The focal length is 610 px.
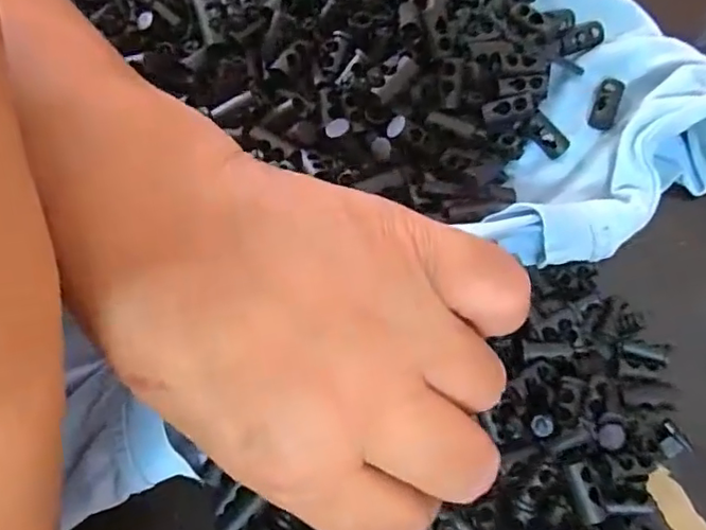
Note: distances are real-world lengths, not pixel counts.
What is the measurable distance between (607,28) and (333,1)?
112 millimetres

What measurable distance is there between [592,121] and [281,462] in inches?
7.01

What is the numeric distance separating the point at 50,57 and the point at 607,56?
198 millimetres

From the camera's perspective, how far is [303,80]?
225mm

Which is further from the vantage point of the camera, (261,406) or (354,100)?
(354,100)

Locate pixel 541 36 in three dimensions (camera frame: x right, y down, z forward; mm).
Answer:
(72, -87, 231)

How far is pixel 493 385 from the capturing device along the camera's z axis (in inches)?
6.14

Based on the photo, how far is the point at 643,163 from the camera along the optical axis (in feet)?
0.705

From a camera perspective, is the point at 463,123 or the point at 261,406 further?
the point at 463,123

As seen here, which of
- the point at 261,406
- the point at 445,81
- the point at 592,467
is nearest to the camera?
the point at 261,406

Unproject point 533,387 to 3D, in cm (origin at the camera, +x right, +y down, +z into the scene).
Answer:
(5.7, 3.8, 19.0)

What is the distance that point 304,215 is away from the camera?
14.3 centimetres

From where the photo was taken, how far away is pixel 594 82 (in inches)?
9.32

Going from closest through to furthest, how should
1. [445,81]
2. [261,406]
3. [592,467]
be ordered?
[261,406], [592,467], [445,81]

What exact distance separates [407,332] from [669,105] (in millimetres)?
139

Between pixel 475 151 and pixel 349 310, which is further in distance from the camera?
pixel 475 151

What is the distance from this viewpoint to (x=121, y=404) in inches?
7.70

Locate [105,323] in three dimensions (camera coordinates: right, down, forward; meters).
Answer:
(-0.057, 0.013, 0.138)

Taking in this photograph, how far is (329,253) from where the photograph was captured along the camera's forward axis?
13.9 cm

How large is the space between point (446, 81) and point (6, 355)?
0.560 ft

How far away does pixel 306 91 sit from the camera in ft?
0.736

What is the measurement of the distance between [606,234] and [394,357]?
105mm

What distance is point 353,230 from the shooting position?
0.463ft
